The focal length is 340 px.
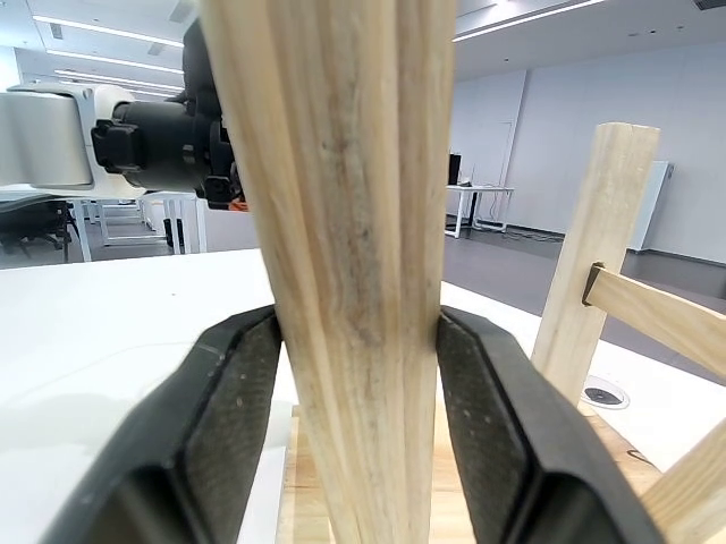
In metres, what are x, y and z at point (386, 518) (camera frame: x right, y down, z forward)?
(0.008, 0.076, 0.116)

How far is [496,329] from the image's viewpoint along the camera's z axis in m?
0.075

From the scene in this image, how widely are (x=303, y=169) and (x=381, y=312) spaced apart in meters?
0.037

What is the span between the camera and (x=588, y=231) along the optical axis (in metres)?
0.222

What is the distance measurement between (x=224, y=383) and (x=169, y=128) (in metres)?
0.188

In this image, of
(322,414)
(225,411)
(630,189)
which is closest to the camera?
(225,411)

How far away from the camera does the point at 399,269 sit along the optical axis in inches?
3.16

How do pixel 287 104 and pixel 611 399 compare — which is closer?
pixel 287 104

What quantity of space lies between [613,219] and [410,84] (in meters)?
0.209

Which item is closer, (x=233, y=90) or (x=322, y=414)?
(x=233, y=90)

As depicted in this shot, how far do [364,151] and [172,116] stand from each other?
0.587 feet

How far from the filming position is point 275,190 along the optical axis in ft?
0.237

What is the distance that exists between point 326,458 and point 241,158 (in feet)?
0.293

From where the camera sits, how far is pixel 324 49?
63 mm

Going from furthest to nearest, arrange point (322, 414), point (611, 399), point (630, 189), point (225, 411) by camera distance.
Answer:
point (611, 399) → point (630, 189) → point (322, 414) → point (225, 411)

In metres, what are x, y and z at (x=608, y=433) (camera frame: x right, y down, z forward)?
(0.183, 0.105, 0.254)

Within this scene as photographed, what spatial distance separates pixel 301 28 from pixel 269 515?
213mm

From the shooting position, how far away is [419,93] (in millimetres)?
68

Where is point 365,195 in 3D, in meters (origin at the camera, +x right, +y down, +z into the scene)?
(0.001, -0.020, 0.073)

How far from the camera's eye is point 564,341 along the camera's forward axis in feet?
0.818

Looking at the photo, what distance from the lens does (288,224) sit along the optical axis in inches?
2.94

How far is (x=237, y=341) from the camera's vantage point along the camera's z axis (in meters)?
0.072

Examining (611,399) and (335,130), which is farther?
(611,399)
